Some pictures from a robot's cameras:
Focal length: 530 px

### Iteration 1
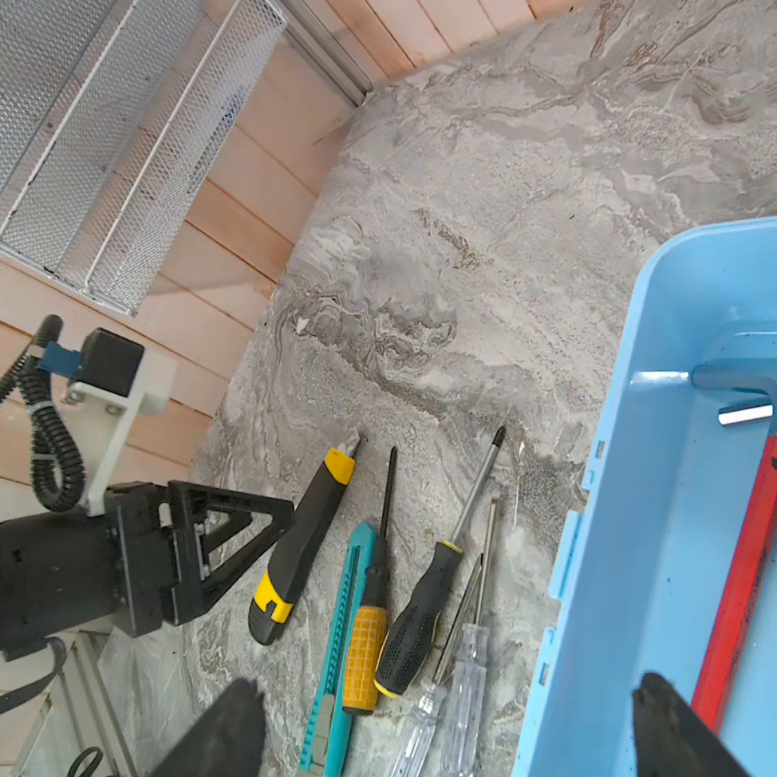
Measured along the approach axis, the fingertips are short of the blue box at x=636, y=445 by 12.8 centimetres.

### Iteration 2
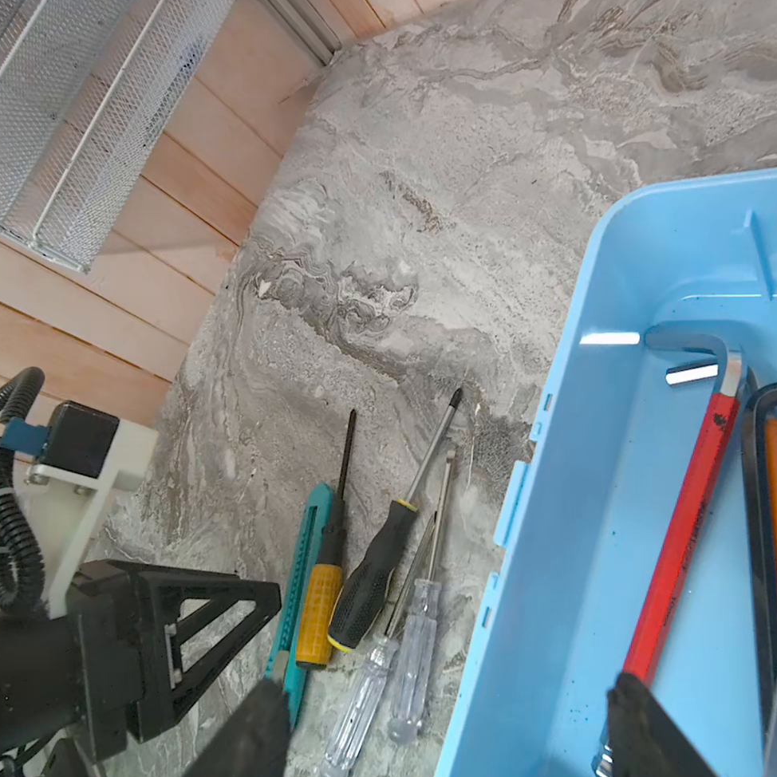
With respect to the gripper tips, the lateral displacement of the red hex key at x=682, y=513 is 10.3 centimetres right.
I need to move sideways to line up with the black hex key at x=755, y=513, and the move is 12.6 centimetres right.
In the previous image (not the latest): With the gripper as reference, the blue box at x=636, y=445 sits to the right.
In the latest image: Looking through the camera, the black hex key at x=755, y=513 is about 20.7 centimetres away.
